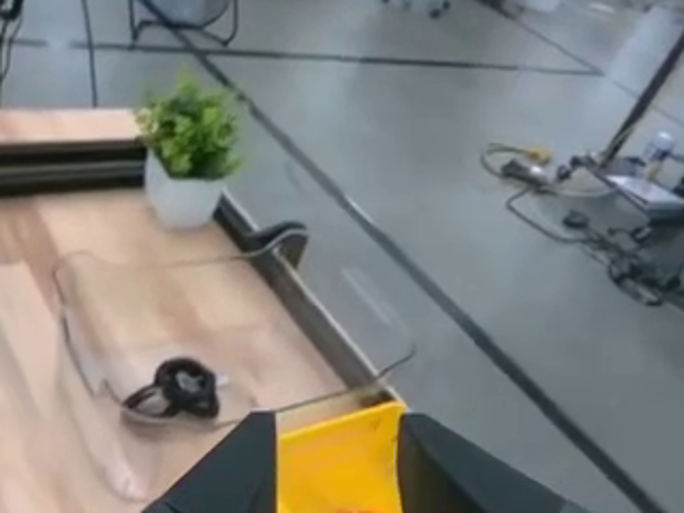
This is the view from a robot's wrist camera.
Swinging the camera right or left: which one points it more at the plant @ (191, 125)? left
Sweeping sideways from the photo's centre, which direction gets you to the plant before you hit the edge, right or left? left
